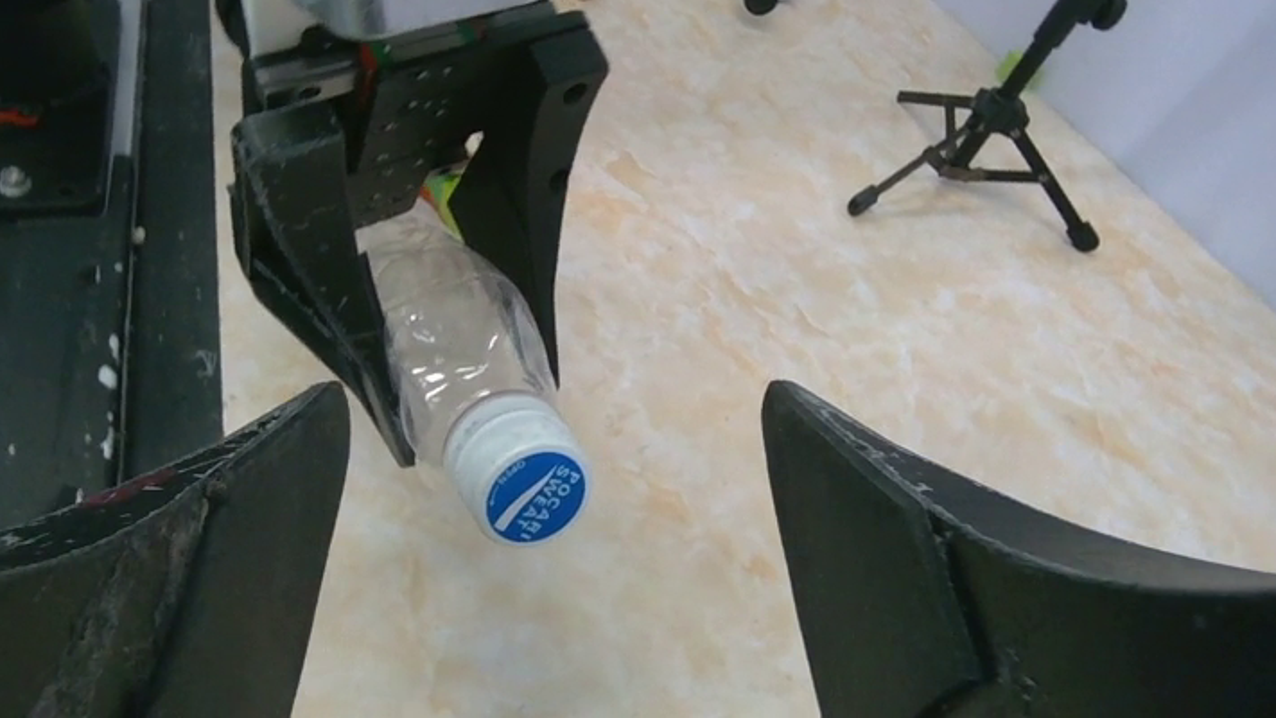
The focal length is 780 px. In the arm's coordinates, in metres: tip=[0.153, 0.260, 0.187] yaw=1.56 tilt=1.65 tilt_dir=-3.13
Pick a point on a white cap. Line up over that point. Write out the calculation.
White cap: at (517, 471)
Going straight down, the gripper lands at: (522, 494)
Offset right in the picture ≈ -0.002 m
Offset up in the picture ≈ 0.004 m
Picture right, in the arm's axes = (cos(yaw), sin(yaw)) = (cos(1.56), sin(1.56)) = (0.011, 1.000)
Picture up, in the arm's axes = (-sin(yaw), cos(yaw)) = (-1.000, 0.011)
Move = offset right × picture right + offset up × picture up = -0.002 × (0.011, 1.000) + 0.004 × (-1.000, 0.011) = (-0.004, -0.002) m
New position = tip + move = (0.153, 0.260) + (-0.004, -0.002) = (0.149, 0.258) m
Length of the move = √((-0.004)² + (-0.002)²) = 0.004 m
Lined up to begin with (within 0.02 m)? 0.004 < 0.02, so yes
